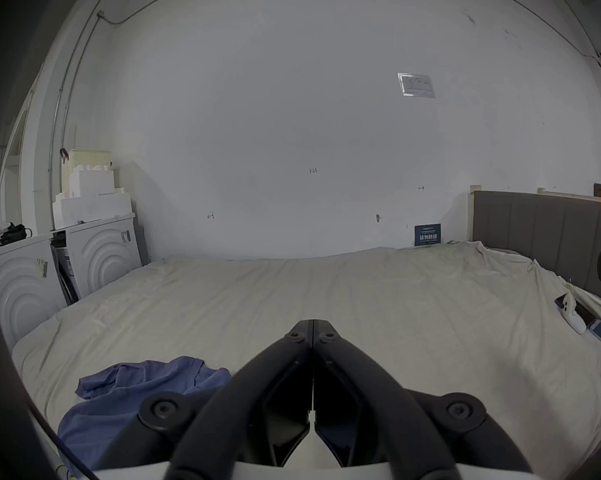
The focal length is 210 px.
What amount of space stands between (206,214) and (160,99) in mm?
948

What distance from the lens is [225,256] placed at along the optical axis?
127.9 cm

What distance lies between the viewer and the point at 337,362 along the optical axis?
7.3 centimetres

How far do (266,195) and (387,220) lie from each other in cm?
68.9

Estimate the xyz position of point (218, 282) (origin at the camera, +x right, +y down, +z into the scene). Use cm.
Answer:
(-34.3, 18.0, 84.9)

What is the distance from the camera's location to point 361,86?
3.151 ft

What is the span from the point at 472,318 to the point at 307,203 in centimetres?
93.9

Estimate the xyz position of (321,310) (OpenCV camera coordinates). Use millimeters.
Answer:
(60, 203, 592)

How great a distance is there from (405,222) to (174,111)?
1643 millimetres

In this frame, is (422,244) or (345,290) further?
(422,244)

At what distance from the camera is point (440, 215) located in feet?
3.518

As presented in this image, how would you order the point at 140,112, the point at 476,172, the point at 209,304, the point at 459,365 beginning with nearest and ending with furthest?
the point at 459,365 → the point at 209,304 → the point at 476,172 → the point at 140,112

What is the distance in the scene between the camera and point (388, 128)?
39.56 inches

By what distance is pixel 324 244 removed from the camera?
1.189m

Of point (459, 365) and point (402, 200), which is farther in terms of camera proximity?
point (402, 200)

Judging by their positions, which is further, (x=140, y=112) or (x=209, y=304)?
(x=140, y=112)

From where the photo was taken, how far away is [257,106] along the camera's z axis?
1054mm

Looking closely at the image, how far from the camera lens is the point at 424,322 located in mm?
456

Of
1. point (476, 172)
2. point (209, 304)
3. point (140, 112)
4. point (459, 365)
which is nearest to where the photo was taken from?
point (459, 365)

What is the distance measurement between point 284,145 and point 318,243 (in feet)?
1.897

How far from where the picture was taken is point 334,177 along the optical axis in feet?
3.624

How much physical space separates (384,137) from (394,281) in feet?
2.579

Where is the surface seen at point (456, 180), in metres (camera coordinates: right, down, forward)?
(0.924, -0.348, 1.011)
